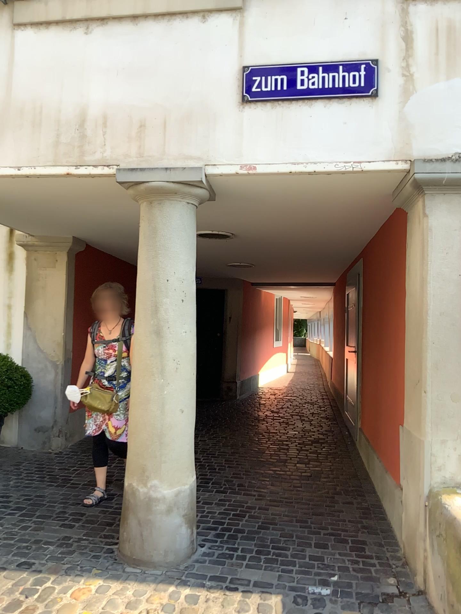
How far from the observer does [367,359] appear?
4.95 meters

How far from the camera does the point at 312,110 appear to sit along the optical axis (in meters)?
2.85

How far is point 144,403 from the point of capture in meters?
2.96

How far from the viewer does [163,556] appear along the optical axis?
2.83 metres

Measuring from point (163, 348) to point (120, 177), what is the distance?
99 cm

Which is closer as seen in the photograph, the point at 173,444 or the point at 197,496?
the point at 173,444

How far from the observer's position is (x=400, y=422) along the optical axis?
3.14m

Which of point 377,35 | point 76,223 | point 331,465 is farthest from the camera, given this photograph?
point 331,465

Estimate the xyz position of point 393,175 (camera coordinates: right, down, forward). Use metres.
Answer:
(0.90, -0.72, 2.86)

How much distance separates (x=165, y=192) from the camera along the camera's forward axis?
9.63 feet

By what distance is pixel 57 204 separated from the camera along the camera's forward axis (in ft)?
12.2

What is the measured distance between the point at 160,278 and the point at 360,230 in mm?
2113

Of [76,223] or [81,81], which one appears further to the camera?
[76,223]

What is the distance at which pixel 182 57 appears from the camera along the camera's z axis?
2.98 metres

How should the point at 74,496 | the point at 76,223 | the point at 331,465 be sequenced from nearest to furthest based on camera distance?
the point at 74,496 → the point at 76,223 → the point at 331,465

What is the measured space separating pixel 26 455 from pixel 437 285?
388 cm

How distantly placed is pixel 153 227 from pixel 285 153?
85 centimetres

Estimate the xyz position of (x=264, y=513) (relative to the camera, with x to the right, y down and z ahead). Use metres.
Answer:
(0.23, 1.47, 3.64)

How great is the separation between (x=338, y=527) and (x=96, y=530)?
1.59m

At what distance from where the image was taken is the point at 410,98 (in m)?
2.81

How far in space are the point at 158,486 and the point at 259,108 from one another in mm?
2195

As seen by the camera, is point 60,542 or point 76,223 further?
point 76,223

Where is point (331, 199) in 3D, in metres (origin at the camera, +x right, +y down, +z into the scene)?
(0.67, -0.71, 3.43)
